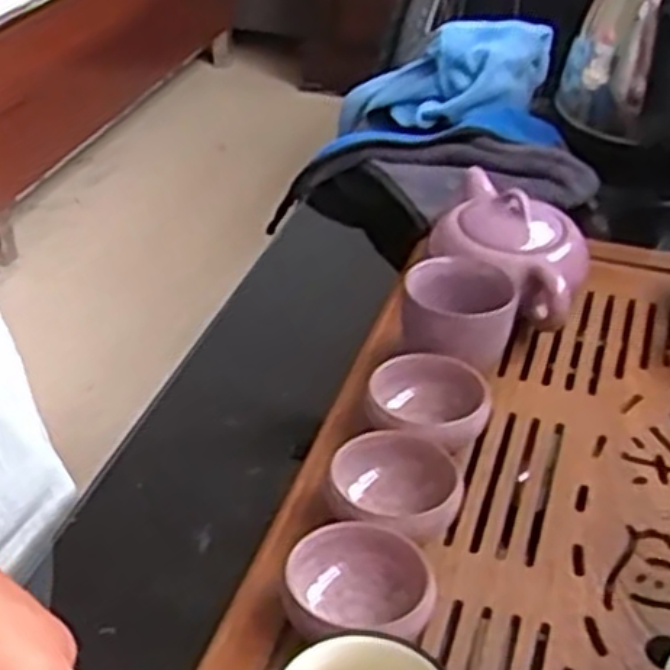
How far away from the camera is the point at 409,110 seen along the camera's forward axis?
92.6 centimetres

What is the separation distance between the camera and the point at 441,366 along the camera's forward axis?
0.56m

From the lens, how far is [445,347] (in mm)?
575

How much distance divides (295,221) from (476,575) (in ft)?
1.38

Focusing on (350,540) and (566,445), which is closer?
(350,540)

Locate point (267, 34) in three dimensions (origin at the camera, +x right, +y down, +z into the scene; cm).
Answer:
(-16.2, -70.5, 247.0)

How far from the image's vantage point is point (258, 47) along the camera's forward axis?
2.50 meters

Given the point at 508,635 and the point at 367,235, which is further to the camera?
the point at 367,235

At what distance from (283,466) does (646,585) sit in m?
0.19

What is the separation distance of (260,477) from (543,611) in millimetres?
162

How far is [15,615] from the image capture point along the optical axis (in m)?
0.27

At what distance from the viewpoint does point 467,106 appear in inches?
36.13

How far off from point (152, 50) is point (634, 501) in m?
1.86

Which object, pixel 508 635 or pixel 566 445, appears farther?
pixel 566 445

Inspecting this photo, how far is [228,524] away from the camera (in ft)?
1.66

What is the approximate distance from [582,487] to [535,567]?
0.06 m

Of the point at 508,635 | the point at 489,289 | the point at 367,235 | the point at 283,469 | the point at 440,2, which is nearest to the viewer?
the point at 508,635

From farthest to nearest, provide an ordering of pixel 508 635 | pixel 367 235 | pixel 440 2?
1. pixel 440 2
2. pixel 367 235
3. pixel 508 635

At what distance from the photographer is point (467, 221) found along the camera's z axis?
2.168 feet

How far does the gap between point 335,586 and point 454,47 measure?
0.60 meters

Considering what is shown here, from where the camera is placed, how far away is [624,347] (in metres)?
0.65

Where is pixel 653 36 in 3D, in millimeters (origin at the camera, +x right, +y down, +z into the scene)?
(250, -232, 836)

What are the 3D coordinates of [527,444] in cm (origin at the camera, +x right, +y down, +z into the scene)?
(10.8, 6.3, 56.8)
